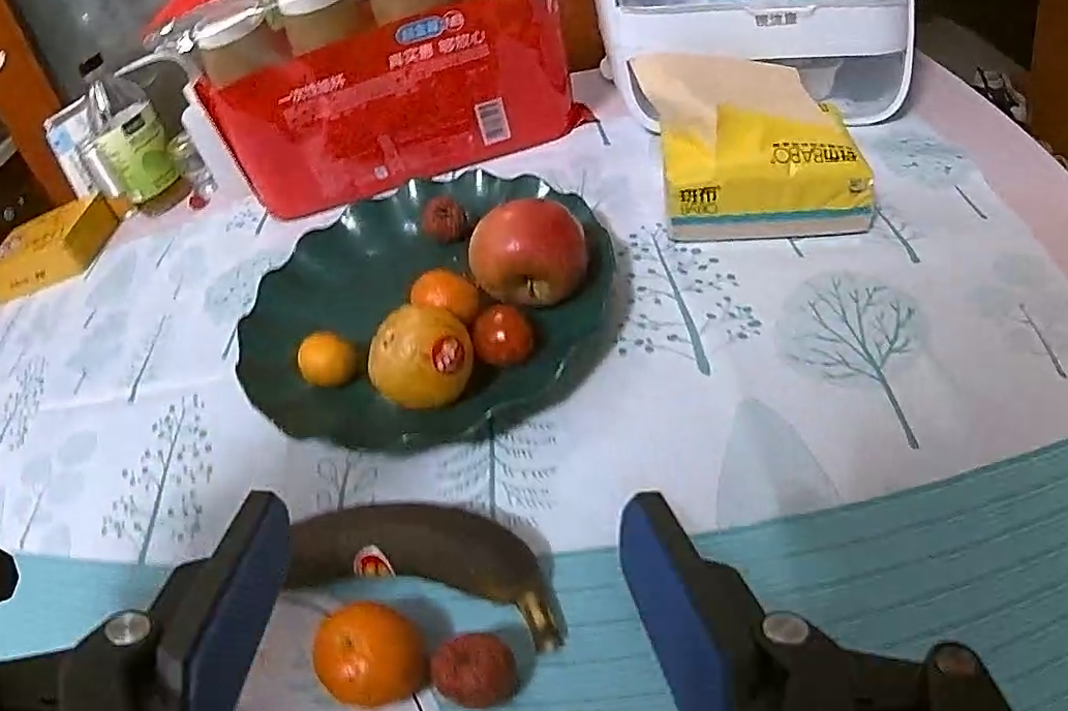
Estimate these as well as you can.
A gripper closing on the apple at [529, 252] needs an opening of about 7 cm.
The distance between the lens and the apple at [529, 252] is 33 cm.
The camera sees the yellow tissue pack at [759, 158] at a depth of 33 cm.
